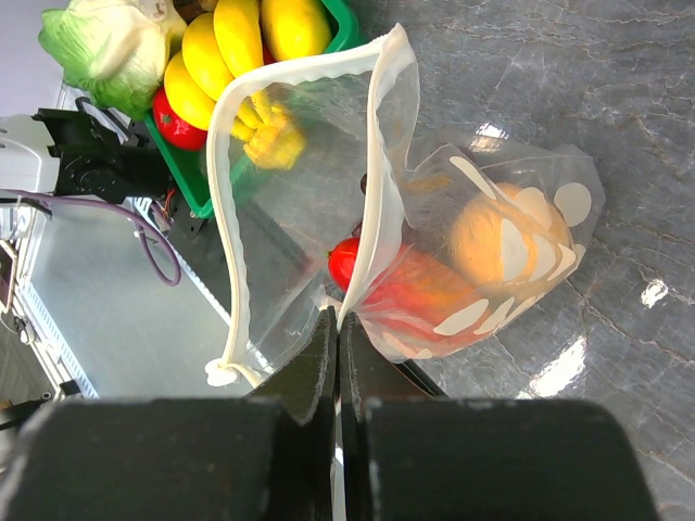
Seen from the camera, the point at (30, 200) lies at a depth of 74 centimetres.
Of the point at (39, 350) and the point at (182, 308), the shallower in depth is the point at (182, 308).
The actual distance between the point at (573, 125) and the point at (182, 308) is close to 49 centimetres.
